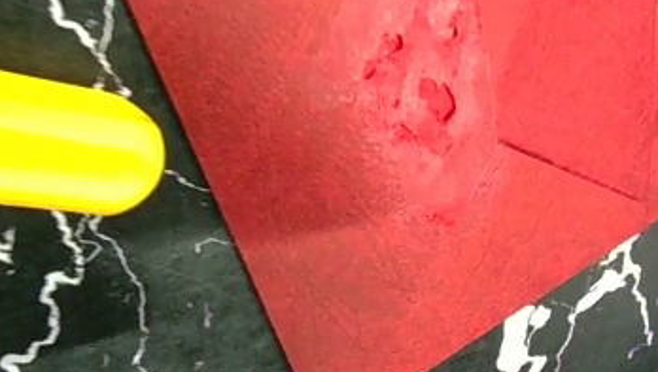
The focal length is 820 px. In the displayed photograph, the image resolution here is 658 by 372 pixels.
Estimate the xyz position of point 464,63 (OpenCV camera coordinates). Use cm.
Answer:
(2.7, -2.4, 16.6)

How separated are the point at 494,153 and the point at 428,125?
2.1 centimetres

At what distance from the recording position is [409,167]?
173 mm

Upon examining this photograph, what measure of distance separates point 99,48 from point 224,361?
74mm

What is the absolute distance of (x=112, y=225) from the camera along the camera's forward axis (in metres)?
0.149

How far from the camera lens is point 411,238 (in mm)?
183

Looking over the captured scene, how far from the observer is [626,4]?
0.178m

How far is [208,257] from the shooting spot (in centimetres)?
16.2

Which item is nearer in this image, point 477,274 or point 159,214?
point 159,214

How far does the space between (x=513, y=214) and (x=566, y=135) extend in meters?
0.022

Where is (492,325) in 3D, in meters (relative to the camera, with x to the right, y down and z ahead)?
(0.044, 0.037, 0.214)

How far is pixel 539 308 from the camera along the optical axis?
8.76 inches

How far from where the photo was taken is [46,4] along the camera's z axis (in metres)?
0.127

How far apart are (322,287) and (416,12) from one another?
62 mm

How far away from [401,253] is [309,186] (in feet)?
0.107

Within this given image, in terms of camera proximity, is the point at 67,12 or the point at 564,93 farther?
the point at 564,93

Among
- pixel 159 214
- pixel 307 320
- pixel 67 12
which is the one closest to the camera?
pixel 67 12

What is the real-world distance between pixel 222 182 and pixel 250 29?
0.029 m

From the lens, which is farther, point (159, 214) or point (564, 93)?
point (564, 93)

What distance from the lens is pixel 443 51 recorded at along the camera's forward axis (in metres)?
0.162

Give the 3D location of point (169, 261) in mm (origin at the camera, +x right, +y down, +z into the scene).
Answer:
(-30, 15, 158)

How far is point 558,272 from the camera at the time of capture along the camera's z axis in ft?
0.707

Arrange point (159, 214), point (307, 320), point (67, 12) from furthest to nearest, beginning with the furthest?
point (307, 320), point (159, 214), point (67, 12)
